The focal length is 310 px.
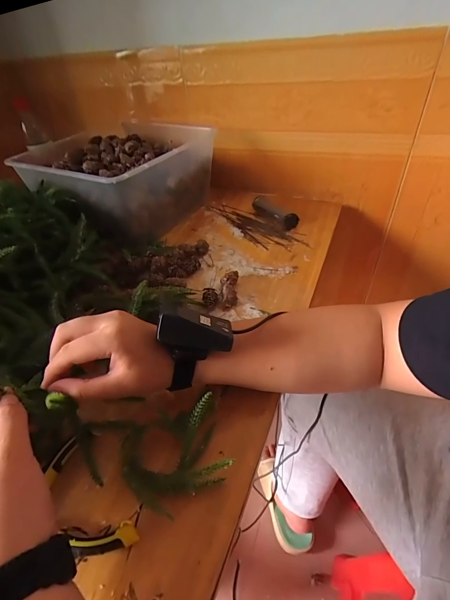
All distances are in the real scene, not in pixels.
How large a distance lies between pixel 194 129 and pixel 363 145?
351 mm

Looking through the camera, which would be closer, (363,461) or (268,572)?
(363,461)

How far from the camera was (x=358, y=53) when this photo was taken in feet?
1.75

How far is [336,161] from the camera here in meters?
0.64

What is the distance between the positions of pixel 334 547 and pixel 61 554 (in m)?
0.85

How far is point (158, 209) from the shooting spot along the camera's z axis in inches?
23.01

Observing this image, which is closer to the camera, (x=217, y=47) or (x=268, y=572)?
(x=217, y=47)

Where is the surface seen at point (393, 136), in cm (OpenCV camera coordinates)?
(31.2, -30.3, 58.8)

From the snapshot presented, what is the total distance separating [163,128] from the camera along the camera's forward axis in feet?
2.42

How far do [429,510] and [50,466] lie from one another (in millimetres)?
422

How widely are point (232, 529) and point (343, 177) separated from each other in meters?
0.64

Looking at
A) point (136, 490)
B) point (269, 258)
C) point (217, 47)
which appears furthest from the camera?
point (217, 47)

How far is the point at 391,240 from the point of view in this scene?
2.219 feet

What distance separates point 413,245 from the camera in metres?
0.67

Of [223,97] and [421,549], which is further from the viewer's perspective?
[223,97]

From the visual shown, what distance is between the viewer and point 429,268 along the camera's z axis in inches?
26.85

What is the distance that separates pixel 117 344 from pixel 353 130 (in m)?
0.59

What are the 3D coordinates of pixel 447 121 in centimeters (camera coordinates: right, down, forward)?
(37.5, -30.1, 53.7)

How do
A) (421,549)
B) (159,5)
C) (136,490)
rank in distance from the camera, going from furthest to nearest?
1. (159,5)
2. (421,549)
3. (136,490)

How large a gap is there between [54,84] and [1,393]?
0.81m

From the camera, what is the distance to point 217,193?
2.522 feet

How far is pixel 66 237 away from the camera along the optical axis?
51.7 centimetres

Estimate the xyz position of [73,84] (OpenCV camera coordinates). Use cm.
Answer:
(-36.7, -52.2, 75.9)
